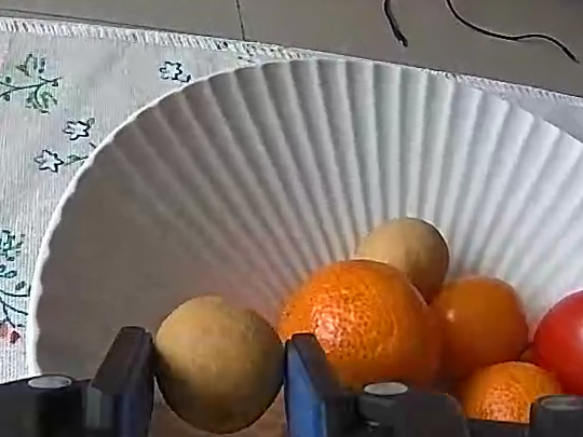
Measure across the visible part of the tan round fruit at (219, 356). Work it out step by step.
Actual span ~ 2.5 cm
Endpoints: (219, 296), (219, 434)
Apparent span = 434 - 296 = 138 px
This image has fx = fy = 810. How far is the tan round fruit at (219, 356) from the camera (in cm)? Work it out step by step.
Distance from the camera = focal length * actual span / apparent span = 810 * 2.5 / 138 = 14.7 cm
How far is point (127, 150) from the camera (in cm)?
20.3
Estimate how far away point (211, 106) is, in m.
0.225
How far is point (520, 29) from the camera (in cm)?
109.5
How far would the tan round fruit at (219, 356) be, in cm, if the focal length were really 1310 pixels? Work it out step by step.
Distance from the camera = focal length * actual span / apparent span = 1310 * 2.5 / 138 = 23.7 cm
